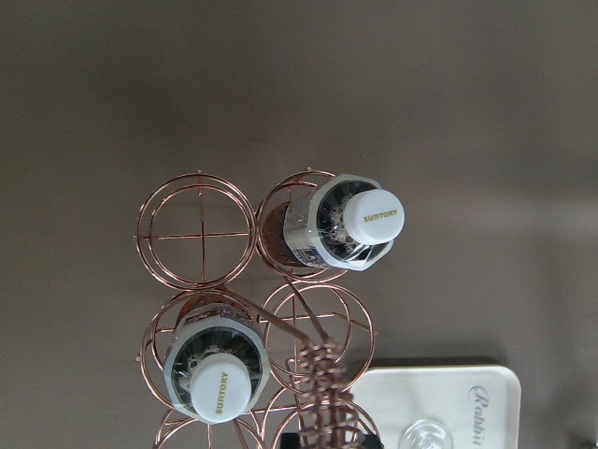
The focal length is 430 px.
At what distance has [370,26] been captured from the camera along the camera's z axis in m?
0.572

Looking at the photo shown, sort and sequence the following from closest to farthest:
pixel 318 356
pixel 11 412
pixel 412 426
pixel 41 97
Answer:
pixel 318 356
pixel 11 412
pixel 41 97
pixel 412 426

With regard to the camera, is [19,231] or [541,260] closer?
[19,231]

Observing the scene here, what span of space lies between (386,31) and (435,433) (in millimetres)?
516

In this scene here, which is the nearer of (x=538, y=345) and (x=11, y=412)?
(x=11, y=412)

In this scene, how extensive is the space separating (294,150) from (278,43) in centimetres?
13.7

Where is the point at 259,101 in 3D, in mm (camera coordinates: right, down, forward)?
(-49, -154, 533)

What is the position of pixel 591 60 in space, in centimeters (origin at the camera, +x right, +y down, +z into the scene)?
(43.1, -24.5, 63.6)

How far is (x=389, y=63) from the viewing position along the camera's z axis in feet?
1.876

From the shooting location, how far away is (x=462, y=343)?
55.2cm

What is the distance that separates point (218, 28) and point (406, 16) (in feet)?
0.828

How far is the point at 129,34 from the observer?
1.679 feet

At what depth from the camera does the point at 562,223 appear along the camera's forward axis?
595mm

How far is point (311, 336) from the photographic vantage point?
51.5 cm

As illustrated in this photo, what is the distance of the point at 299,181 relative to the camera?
0.516 meters

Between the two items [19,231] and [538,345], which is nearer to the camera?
[19,231]

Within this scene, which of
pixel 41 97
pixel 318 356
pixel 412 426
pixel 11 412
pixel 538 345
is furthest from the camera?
pixel 538 345

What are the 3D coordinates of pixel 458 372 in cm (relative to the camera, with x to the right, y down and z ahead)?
(19.7, 18.1, 54.0)

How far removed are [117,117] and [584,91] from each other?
0.640 meters

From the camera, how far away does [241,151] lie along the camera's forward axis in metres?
0.523

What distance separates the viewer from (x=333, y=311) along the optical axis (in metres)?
0.525

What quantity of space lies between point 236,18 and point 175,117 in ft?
0.489

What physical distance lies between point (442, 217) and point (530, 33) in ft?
1.009
